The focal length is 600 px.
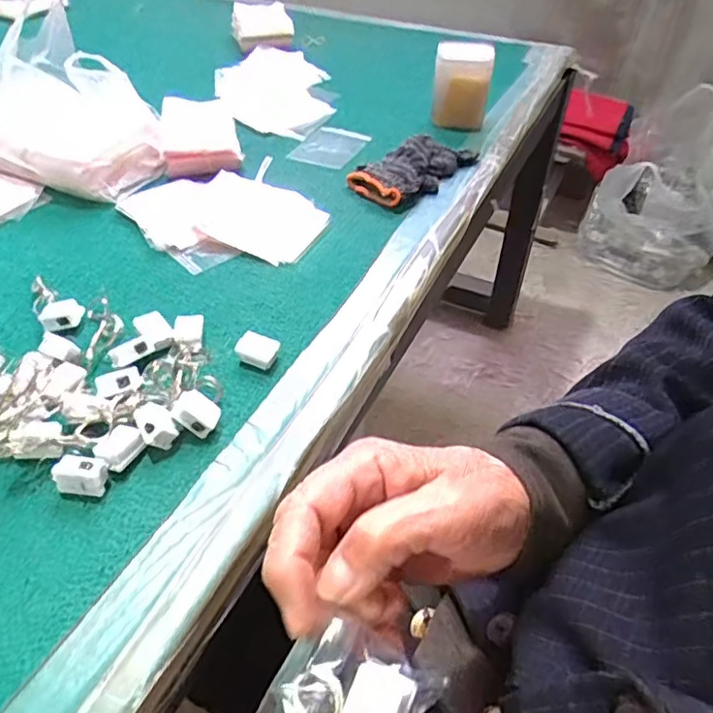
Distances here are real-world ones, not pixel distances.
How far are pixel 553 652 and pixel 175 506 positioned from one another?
220 mm

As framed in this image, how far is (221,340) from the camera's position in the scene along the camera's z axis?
44.8 cm

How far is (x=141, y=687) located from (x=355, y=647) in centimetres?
12.9

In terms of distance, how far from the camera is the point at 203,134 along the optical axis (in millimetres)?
643

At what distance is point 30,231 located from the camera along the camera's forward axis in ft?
1.80

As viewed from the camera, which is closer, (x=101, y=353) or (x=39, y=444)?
(x=39, y=444)

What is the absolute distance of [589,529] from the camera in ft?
0.84

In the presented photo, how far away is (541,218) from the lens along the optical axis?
1.61 meters

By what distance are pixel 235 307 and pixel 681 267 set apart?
1281 millimetres

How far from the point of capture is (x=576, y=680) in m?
0.20

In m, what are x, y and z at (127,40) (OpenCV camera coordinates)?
(-0.373, -0.515, 0.965)

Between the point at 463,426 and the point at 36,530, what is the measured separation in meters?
0.84

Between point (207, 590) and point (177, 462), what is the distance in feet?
0.28

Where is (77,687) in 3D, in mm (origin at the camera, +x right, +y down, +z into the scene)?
(-129, 153, 281)

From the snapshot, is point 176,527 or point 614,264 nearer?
point 176,527

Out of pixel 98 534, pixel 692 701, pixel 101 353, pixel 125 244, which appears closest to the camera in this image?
pixel 692 701

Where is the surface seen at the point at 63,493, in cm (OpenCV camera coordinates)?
(-17.1, 8.0, 35.3)

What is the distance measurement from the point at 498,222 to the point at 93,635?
5.036ft

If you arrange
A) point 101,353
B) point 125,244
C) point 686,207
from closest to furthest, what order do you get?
point 101,353 → point 125,244 → point 686,207

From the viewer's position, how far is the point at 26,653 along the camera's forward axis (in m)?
0.29

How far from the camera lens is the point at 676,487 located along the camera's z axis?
0.21 m

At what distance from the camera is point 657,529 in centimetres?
21.5

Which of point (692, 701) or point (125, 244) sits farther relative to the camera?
point (125, 244)
